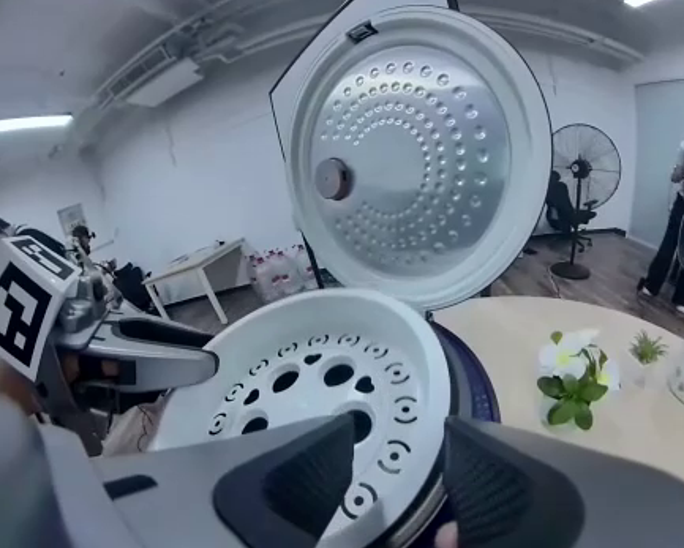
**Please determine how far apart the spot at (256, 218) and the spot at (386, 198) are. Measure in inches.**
126.0 inches

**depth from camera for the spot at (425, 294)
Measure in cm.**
20.5 centimetres

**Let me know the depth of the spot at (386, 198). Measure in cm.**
21.4 centimetres

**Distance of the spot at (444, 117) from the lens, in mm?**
151 millimetres

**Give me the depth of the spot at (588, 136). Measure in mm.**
1172 millimetres

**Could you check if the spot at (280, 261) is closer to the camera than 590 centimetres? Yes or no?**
yes

